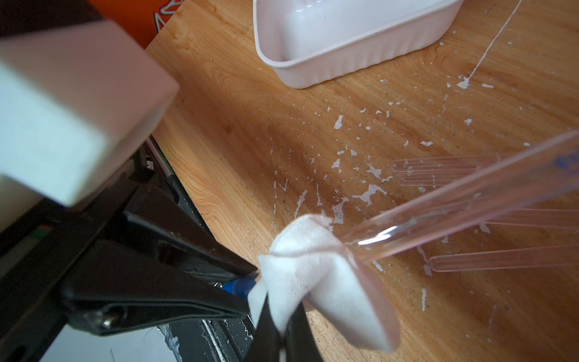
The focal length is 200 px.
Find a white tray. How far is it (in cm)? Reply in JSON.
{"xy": [318, 39], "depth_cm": 31.0}
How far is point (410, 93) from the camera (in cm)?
24.9
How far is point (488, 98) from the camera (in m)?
0.219
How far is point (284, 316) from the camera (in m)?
0.071
